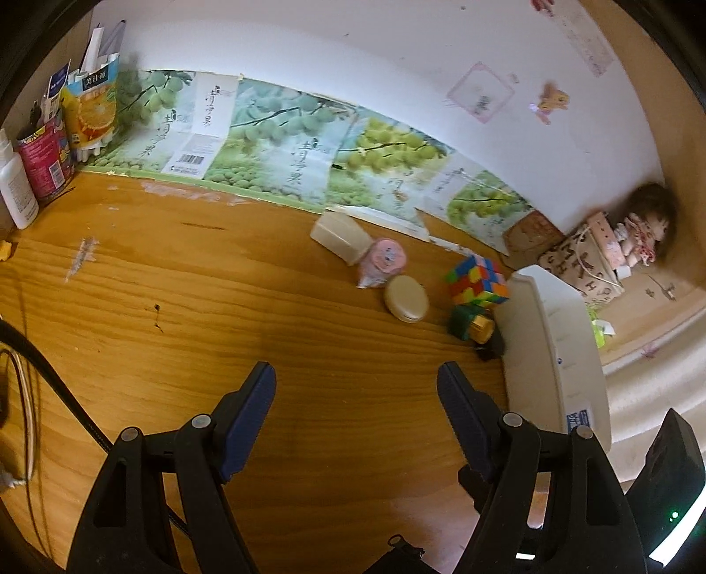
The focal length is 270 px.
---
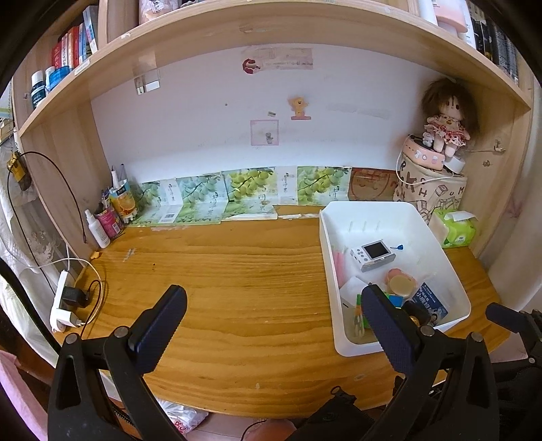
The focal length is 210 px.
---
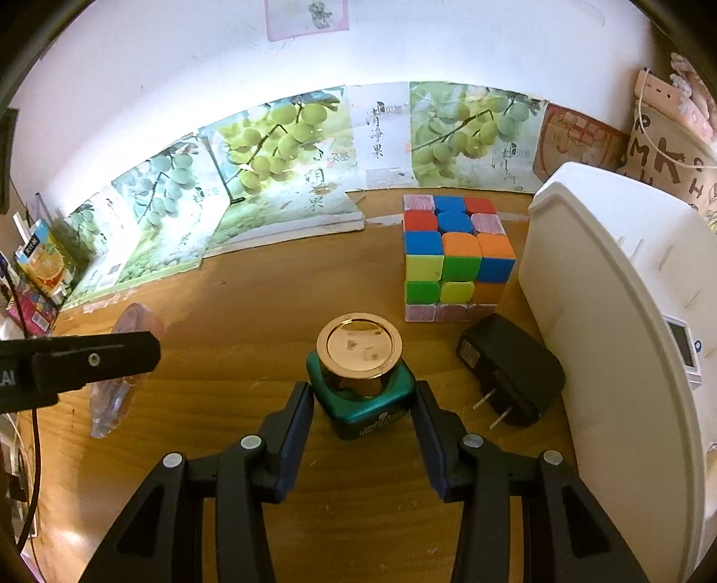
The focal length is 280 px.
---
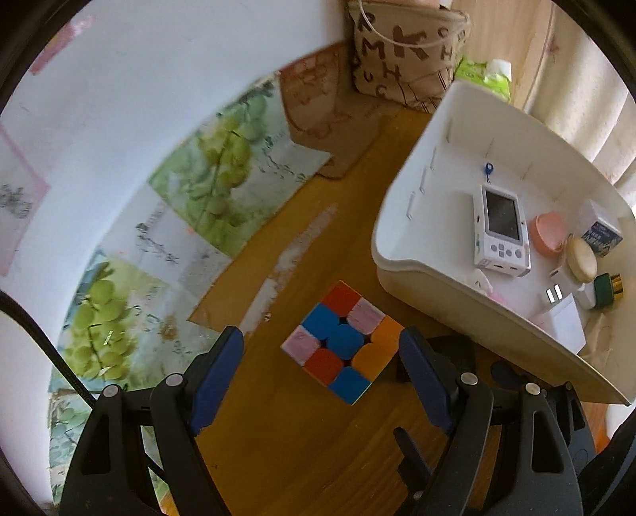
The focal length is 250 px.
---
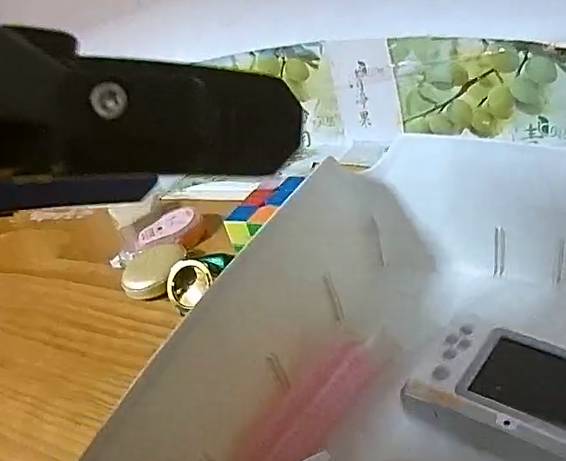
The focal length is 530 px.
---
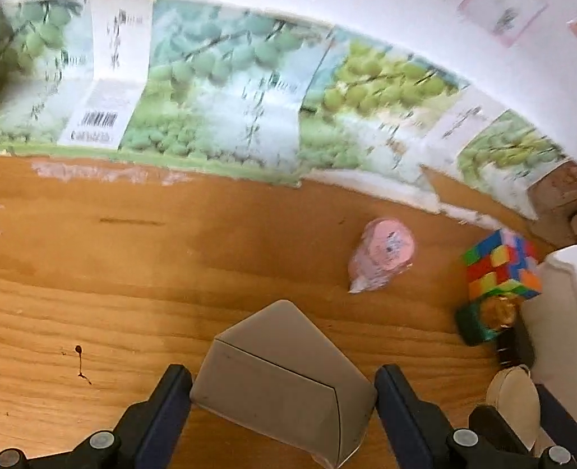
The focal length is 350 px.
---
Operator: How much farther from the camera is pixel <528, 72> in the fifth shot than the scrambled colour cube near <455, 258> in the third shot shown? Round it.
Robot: 25 centimeters
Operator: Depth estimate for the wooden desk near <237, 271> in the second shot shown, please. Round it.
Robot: 43 centimeters
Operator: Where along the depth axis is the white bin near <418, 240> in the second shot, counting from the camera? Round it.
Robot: 40 centimeters
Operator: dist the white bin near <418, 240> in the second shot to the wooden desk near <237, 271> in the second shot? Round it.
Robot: 42 centimeters
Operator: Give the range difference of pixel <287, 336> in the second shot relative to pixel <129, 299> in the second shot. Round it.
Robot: -6 centimeters
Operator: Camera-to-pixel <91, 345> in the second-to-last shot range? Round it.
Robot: 37 centimeters
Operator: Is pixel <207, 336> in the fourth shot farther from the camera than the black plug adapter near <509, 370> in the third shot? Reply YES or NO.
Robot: YES
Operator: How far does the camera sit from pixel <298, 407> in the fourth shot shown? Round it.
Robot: 17 centimeters
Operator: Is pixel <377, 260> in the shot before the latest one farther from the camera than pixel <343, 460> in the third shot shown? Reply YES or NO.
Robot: YES
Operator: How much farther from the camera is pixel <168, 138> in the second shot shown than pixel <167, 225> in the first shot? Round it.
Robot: 29 centimeters
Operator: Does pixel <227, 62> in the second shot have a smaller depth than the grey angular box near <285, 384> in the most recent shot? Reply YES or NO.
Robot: NO
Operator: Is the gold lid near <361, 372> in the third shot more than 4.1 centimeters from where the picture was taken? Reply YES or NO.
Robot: YES
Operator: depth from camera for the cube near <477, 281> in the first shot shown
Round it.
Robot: 30 centimeters
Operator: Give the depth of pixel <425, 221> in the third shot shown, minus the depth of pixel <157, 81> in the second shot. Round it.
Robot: -26 centimeters
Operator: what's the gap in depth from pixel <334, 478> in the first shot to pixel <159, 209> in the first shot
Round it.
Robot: 4 centimeters
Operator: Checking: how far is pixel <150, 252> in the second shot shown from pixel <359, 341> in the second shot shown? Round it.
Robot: 52 centimeters
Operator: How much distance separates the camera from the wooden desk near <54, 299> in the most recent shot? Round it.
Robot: 18 centimeters
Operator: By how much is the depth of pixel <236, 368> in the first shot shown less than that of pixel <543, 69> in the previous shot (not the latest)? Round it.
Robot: 17 centimeters
